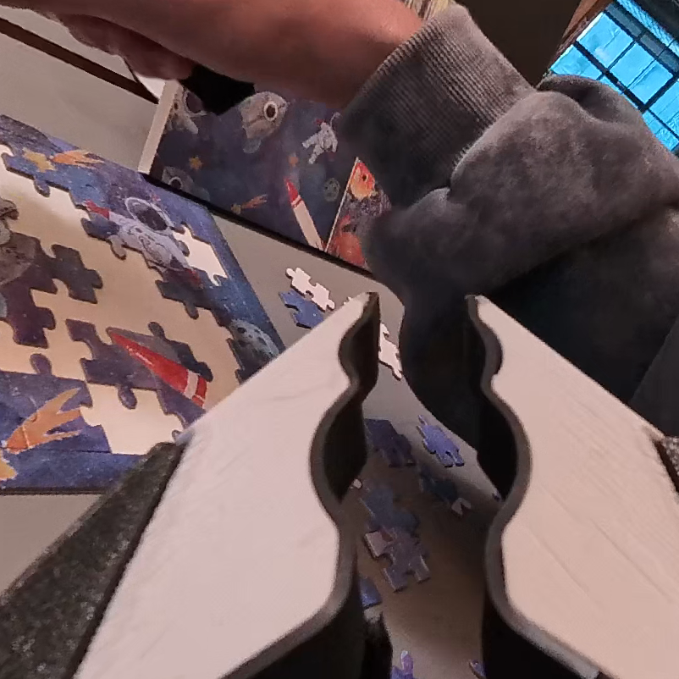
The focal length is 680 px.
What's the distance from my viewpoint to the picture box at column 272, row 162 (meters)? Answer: About 0.456 m
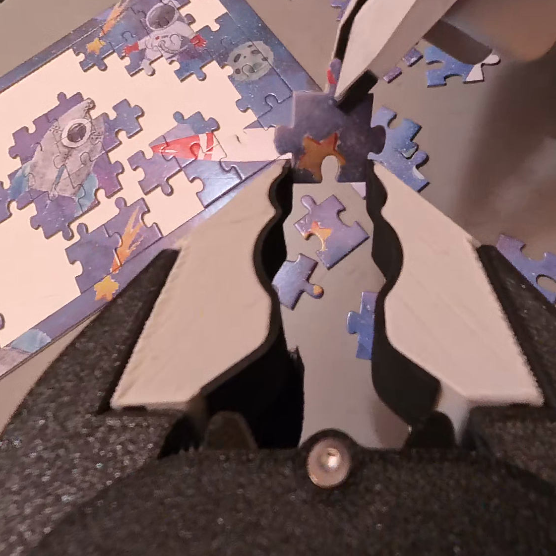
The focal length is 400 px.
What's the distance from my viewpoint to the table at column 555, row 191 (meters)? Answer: About 0.172 m
